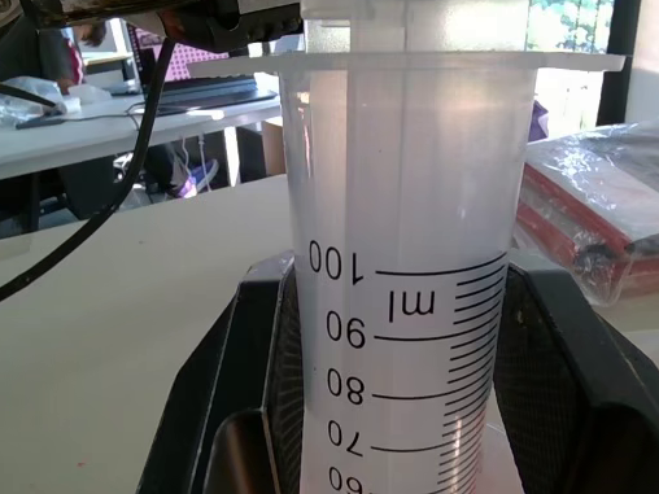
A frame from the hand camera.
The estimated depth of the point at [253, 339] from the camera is 68 millimetres.
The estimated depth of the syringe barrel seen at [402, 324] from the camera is 71 millimetres.
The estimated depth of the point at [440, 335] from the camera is 72 millimetres.
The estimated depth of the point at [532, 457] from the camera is 73 millimetres.
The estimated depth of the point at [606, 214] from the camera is 382 millimetres.
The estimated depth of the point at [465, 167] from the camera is 65 millimetres.
